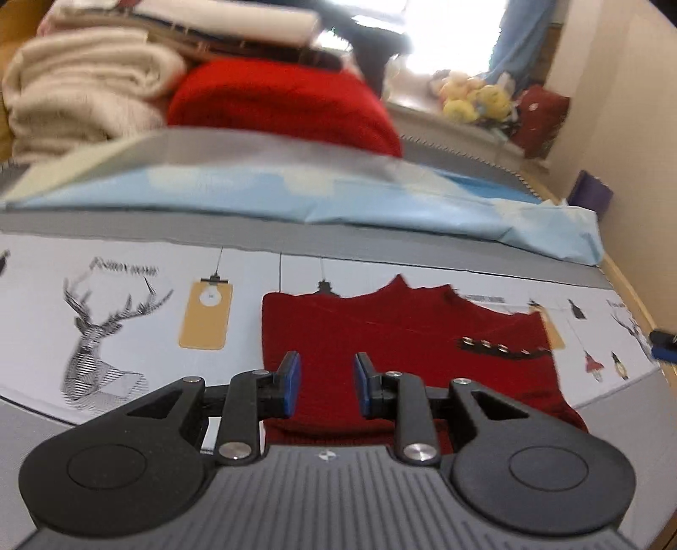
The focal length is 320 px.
[INFO] straight-line distance the printed cloth @ (x=126, y=313) to the small dark red garment @ (x=397, y=343): 14 inches
[INFO] the point at (x=508, y=255) observed depth: 27 inches
[INFO] viewer distance to the printed cloth @ (x=126, y=313): 14 inches
[INFO] Euclidean distance the light blue folded sheet @ (x=338, y=198) to the point at (x=568, y=385): 23 inches
